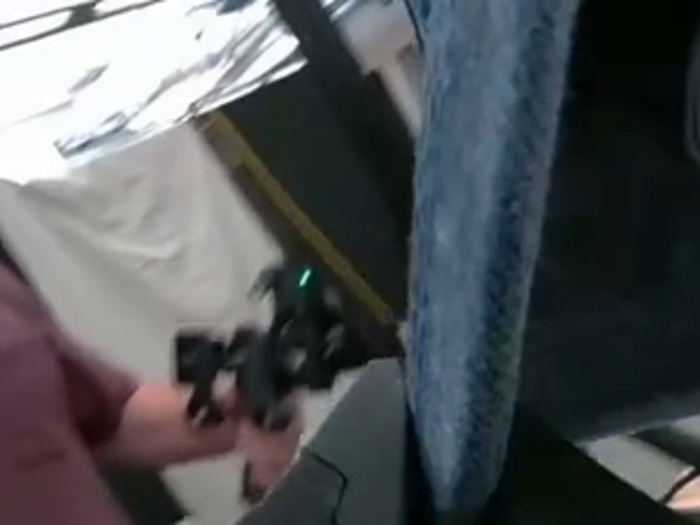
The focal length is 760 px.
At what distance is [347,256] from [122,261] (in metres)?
0.953

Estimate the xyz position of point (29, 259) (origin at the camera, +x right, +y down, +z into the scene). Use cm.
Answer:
(-97.7, -1.1, 226.9)

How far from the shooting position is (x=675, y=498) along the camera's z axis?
77.0cm

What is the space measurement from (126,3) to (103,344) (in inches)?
70.52

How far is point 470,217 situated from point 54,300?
238.9 cm

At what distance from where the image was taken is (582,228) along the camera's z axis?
0.142 m

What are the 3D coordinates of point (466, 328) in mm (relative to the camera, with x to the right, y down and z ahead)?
(11, 6, 74)

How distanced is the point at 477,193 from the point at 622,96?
78 millimetres

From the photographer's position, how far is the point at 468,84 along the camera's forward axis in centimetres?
7.0

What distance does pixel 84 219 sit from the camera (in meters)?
2.440

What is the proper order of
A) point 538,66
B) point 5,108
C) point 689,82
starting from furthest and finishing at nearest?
point 5,108 → point 689,82 → point 538,66

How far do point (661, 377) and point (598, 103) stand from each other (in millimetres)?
56

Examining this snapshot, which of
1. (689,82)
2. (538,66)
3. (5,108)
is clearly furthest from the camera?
(5,108)

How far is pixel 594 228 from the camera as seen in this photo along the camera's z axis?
5.64 inches

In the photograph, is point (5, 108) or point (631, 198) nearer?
point (631, 198)

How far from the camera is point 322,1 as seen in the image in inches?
25.25

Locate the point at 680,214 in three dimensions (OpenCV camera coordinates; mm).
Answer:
(64, -9, 147)

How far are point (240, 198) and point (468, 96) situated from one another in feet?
9.427

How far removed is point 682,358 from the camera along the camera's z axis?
15.0cm

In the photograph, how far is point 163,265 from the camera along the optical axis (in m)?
2.570

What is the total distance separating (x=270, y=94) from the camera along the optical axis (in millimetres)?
3131

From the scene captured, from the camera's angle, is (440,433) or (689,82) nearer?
(440,433)

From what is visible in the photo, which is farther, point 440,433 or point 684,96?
point 684,96
